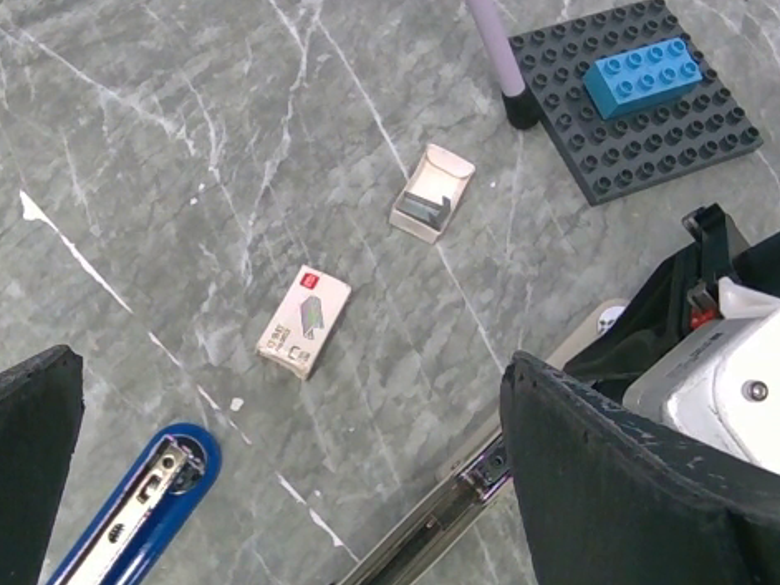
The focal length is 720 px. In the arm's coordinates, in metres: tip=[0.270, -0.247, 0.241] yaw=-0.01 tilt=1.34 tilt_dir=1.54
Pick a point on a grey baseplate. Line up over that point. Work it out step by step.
Grey baseplate: at (626, 153)
Where the gripper would land: (269, 514)
Offset right in the image ≈ 0.212 m
Offset up in the image ≈ 0.216 m
Image right, in the arm's axes = (cos(yaw), sin(yaw)) = (cos(-0.01), sin(-0.01)) = (1.000, -0.010)
Image up, in the arm's axes = (-sin(yaw), cos(yaw)) = (0.010, 1.000)
Move = offset right × image right + offset up × image up = 0.212 × (1.000, -0.010) + 0.216 × (0.010, 1.000) = (0.214, 0.214) m
New position = tip + move = (0.270, -0.247) + (0.214, 0.214) = (0.484, -0.033) m
Length of the move = √(0.214² + 0.214²) = 0.303 m
Lined up already (within 0.02 m)? 0.303 ≥ 0.02, so no
